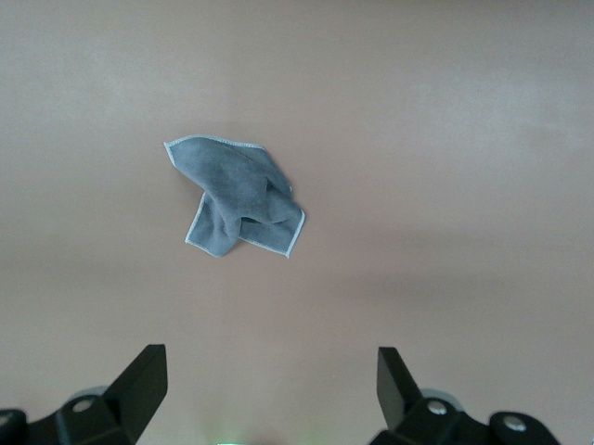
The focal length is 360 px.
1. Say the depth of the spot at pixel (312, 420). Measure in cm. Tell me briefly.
Roughly 68 centimetres.
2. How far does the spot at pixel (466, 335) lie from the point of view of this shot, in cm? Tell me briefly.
Close to 65 centimetres.
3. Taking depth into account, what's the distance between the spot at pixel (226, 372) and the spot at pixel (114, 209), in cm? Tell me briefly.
approx 34 centimetres
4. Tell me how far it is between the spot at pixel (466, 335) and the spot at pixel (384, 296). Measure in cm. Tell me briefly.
Estimated: 18 centimetres.
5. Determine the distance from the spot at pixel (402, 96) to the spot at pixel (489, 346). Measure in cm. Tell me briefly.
Looks like 48 centimetres.
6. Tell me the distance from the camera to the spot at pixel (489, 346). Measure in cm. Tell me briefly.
About 66 centimetres.
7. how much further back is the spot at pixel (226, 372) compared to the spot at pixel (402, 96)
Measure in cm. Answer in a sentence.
The spot at pixel (226, 372) is 9 centimetres farther back.
